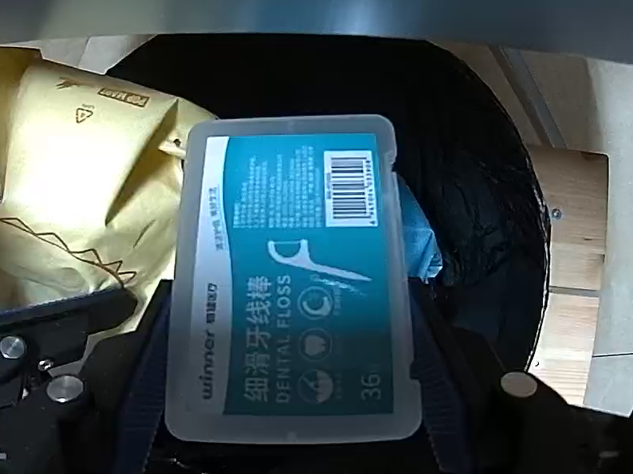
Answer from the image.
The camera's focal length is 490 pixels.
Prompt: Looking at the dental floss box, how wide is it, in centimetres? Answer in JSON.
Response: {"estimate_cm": 5.2}

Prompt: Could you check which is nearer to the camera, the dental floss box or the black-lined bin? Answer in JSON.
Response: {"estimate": "dental floss box"}

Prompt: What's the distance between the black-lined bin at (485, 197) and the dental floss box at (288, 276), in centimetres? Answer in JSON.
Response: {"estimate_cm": 10.1}

